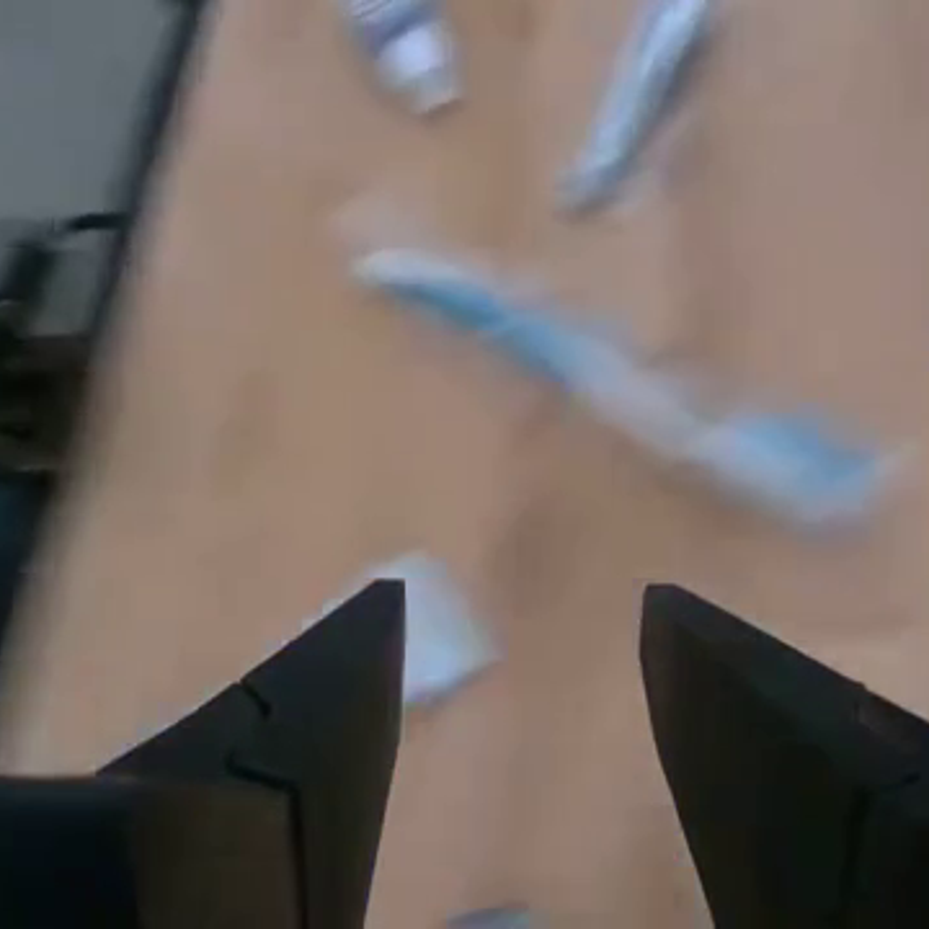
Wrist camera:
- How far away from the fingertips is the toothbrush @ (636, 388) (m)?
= 0.124
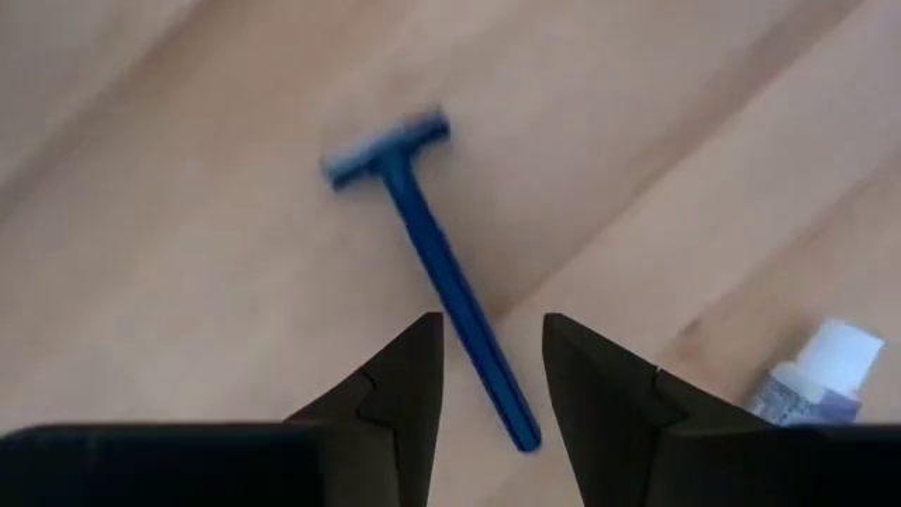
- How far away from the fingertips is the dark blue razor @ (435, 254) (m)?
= 0.037
